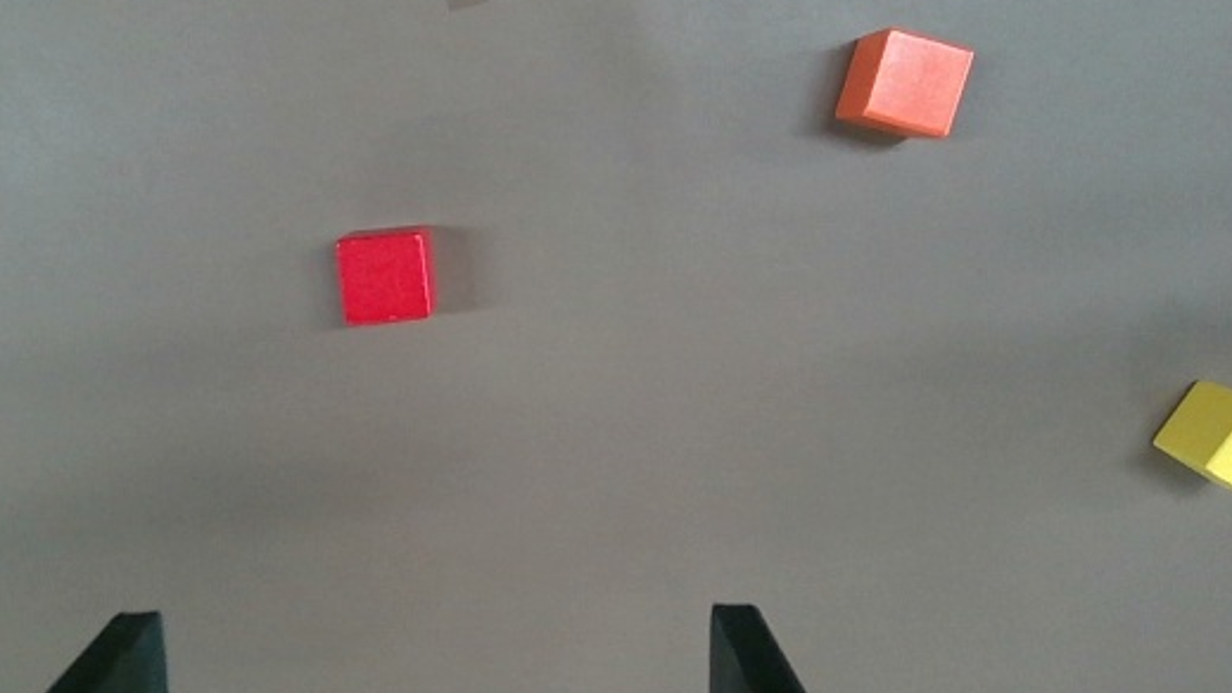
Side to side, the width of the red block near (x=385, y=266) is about 53 millimetres.
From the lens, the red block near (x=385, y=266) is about 511 millimetres away.
